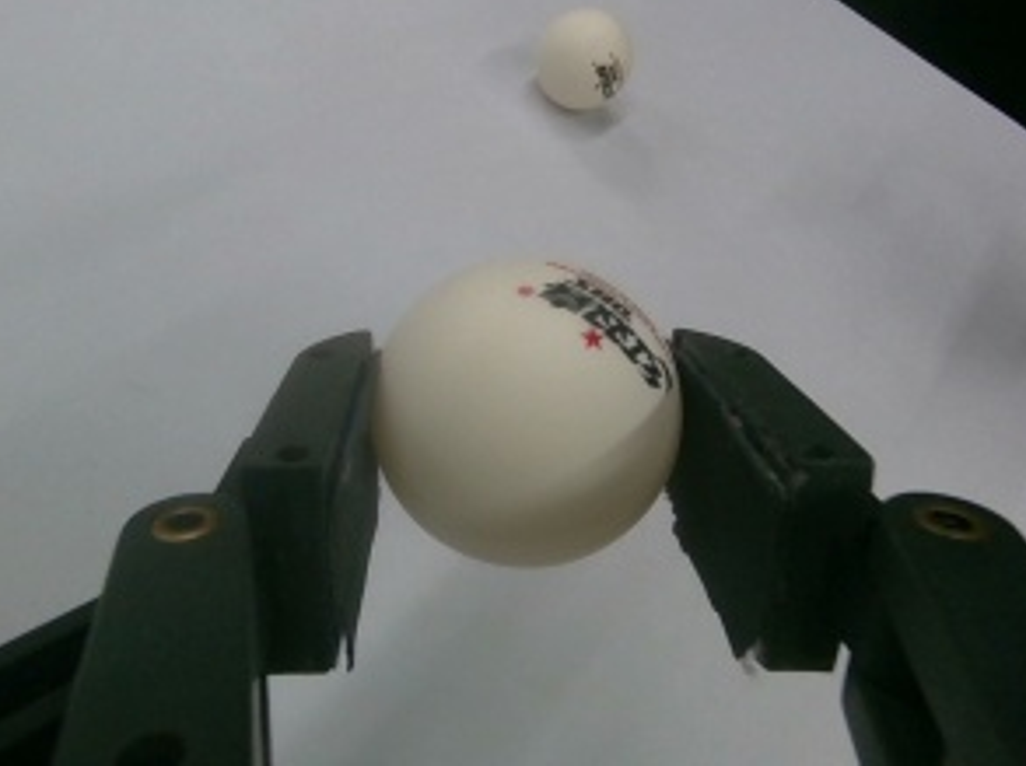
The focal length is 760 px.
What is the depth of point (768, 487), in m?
0.069
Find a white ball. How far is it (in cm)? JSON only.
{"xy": [586, 57], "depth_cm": 29.7}
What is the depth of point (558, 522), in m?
0.077
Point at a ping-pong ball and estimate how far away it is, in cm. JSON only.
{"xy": [527, 389], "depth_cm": 7.2}
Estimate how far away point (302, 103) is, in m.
0.281
